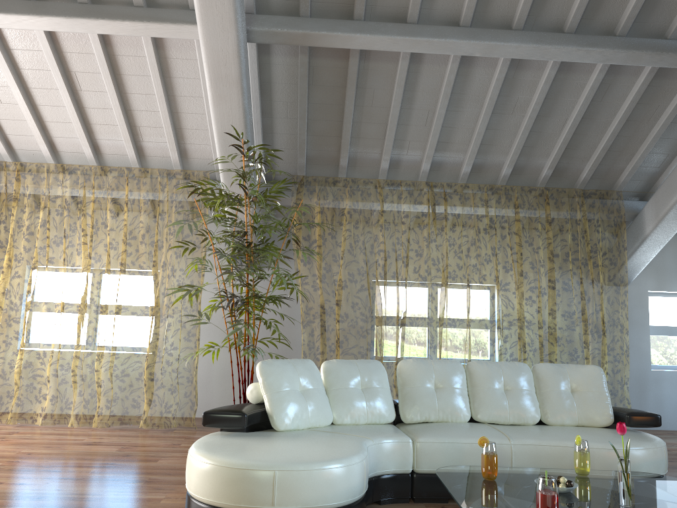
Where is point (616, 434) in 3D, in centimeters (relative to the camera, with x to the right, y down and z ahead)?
(172, 112, 362)

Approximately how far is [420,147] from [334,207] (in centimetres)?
606

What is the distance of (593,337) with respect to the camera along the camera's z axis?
10699 millimetres

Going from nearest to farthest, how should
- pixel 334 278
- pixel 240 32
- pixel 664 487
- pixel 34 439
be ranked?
pixel 664 487 → pixel 240 32 → pixel 34 439 → pixel 334 278

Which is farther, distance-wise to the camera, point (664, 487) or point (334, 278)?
point (334, 278)

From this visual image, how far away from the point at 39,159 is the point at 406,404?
4.62 metres

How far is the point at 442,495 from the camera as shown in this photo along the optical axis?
3.38m

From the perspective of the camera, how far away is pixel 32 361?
43.5ft

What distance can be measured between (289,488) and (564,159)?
4731 millimetres

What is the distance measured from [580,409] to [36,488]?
11.3 ft

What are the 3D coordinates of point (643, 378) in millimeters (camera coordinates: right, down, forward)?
(3553, 1451, 6827)

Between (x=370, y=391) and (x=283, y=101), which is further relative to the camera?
(x=283, y=101)

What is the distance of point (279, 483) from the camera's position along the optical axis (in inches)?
101

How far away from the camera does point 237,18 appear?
408 centimetres

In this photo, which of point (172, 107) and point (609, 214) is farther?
point (609, 214)

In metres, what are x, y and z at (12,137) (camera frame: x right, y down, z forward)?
(-3.23, -1.16, 5.81)

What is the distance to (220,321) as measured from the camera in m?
6.65

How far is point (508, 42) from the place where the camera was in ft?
15.1

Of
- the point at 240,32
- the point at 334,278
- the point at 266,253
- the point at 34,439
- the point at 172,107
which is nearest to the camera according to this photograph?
the point at 240,32

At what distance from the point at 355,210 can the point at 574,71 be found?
24.5 feet

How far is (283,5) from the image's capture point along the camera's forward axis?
4615 mm

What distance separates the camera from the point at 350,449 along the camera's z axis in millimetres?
2927

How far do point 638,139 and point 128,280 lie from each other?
11.0m
